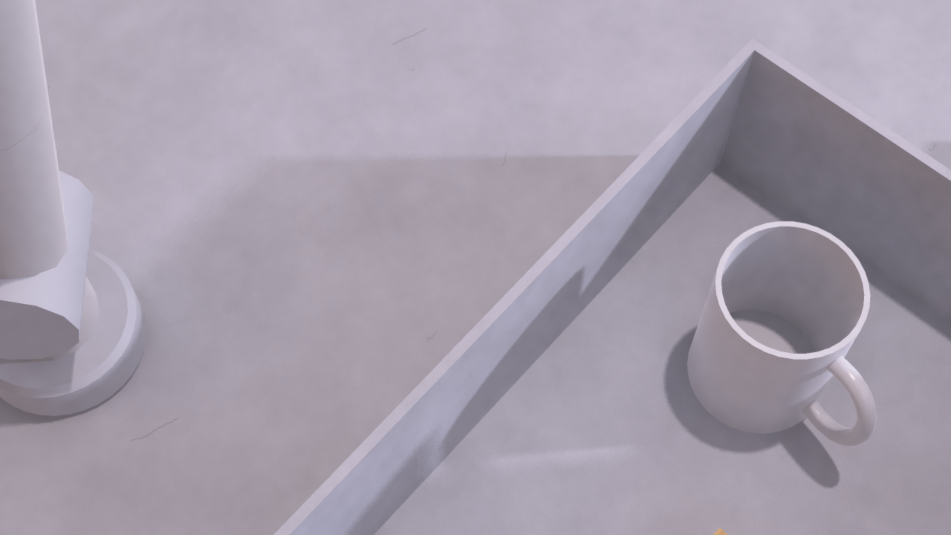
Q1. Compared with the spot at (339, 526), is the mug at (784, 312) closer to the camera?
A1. no

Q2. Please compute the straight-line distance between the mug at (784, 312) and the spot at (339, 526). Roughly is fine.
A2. Straight line: 29 cm.

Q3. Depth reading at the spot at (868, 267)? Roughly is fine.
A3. The camera is 83 cm from the spot at (868, 267).

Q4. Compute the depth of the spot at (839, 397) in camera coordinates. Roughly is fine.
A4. Roughly 79 cm.

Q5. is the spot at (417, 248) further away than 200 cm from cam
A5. no

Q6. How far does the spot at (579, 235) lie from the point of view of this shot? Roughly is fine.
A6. About 71 cm from the camera.

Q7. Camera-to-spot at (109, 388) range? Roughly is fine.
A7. Somewhere near 79 cm.

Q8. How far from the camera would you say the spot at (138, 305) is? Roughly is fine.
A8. Looks like 80 cm.

